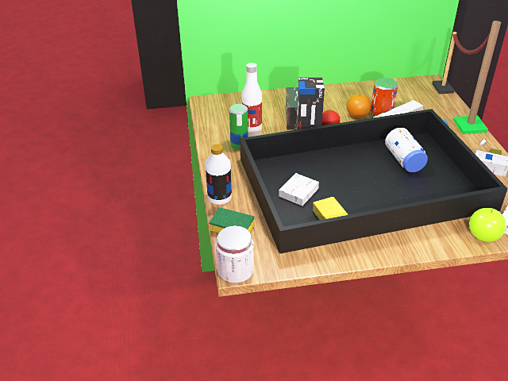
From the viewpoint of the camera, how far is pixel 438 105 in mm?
1962

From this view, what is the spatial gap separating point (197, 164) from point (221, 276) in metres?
0.904

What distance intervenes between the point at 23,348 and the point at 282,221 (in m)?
1.316

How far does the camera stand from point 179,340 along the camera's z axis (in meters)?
2.287

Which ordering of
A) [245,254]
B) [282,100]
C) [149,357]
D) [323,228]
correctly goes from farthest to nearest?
[149,357] → [282,100] → [323,228] → [245,254]

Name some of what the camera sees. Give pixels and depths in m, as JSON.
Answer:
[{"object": "can", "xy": [383, 96], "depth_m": 1.847}, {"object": "box", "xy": [494, 162], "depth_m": 1.649}]

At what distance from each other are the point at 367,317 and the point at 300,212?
0.990 metres

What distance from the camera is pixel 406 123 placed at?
5.892 feet

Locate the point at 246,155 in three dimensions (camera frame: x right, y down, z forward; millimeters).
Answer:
(-21, -97, 1632)

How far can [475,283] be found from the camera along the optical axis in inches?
98.33

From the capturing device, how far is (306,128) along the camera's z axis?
5.657 ft

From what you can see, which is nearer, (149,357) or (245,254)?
(245,254)

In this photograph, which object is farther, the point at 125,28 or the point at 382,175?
the point at 125,28

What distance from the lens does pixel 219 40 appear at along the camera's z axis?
6.273 ft

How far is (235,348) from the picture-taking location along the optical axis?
2257 mm

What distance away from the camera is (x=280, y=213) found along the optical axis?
1544mm

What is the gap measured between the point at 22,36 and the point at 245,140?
340.3cm

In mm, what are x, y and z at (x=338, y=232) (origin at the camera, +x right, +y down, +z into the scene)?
(205, 101, 1439)
